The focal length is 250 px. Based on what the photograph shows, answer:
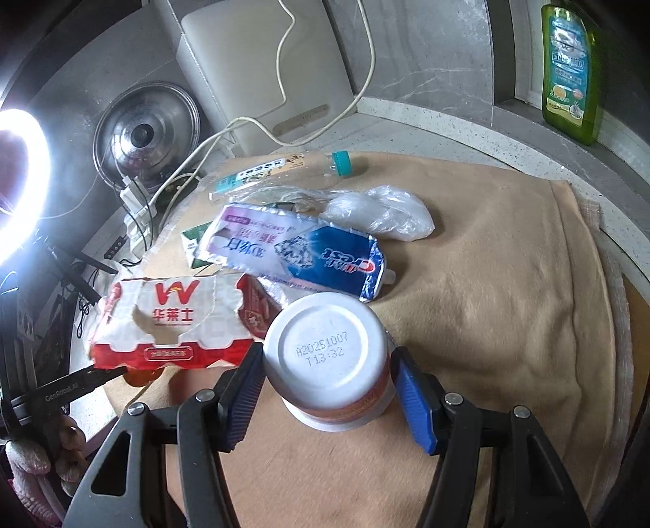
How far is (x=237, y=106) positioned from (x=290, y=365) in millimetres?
457

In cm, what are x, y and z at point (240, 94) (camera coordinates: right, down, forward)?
(-15.5, -33.8, 33.9)

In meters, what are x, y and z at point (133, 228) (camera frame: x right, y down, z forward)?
(-0.356, -0.100, 0.352)

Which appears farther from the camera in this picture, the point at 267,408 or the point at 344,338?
the point at 267,408

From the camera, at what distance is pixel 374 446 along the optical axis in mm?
129

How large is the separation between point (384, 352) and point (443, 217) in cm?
18.4

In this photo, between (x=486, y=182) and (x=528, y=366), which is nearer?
(x=528, y=366)

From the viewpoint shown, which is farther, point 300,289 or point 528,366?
point 300,289

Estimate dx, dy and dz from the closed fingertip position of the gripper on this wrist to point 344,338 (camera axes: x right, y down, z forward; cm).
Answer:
(0.6, -1.3, -2.4)

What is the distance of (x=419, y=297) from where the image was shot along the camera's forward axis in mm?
185

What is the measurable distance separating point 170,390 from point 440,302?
257mm

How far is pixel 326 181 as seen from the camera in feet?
0.99

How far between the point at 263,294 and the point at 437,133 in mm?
409

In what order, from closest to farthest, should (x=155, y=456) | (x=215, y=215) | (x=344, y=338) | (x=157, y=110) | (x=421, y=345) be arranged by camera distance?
(x=155, y=456) → (x=344, y=338) → (x=421, y=345) → (x=215, y=215) → (x=157, y=110)

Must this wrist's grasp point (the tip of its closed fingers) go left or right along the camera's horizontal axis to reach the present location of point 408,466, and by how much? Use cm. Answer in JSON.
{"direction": "right", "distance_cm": 4.8}

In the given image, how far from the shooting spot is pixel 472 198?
23.2 centimetres

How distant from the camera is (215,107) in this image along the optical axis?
362mm

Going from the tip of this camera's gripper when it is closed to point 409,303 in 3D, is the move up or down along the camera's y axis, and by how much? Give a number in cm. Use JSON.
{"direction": "up", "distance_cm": 2.1}

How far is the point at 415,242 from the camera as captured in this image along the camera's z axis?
0.723ft

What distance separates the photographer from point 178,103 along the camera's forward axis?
1.396ft

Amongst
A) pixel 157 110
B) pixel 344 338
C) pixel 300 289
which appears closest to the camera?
pixel 344 338

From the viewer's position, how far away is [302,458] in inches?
5.32

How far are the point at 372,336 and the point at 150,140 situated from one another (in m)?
0.66

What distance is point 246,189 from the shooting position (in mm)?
284

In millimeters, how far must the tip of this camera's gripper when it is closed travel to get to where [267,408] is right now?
80

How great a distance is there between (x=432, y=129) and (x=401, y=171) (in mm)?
174

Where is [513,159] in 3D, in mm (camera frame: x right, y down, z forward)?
(276, -183, 261)
